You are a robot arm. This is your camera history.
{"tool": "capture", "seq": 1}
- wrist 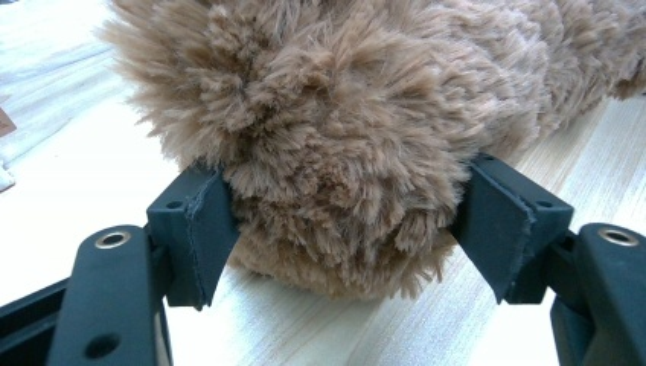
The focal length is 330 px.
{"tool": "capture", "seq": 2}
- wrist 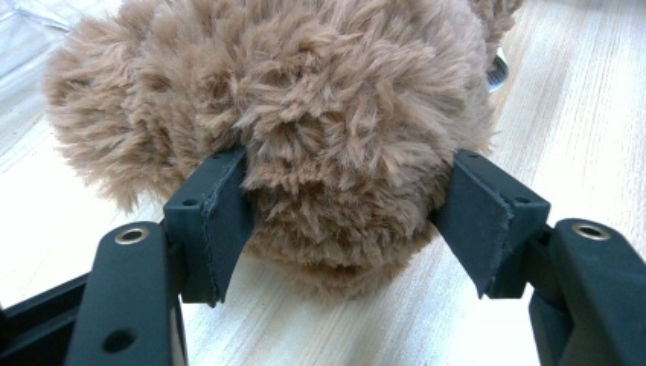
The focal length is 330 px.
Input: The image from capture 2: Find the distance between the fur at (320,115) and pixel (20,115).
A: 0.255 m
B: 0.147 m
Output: A
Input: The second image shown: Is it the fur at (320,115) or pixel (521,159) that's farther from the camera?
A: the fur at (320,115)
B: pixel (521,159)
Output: B
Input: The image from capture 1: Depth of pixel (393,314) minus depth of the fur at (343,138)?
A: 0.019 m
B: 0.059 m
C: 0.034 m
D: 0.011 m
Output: B
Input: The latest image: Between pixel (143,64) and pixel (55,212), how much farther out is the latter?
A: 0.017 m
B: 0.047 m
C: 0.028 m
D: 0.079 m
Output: D
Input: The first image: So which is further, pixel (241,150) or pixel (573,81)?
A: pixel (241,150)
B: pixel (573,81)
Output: B
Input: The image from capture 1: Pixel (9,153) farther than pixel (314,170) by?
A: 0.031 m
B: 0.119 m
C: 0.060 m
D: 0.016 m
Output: B
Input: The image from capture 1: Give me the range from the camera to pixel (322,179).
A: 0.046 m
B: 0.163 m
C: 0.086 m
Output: C
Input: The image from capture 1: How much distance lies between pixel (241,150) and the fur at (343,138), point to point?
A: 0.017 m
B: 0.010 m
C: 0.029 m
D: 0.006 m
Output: C
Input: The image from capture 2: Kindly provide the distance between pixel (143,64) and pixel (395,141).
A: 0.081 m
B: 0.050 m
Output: A
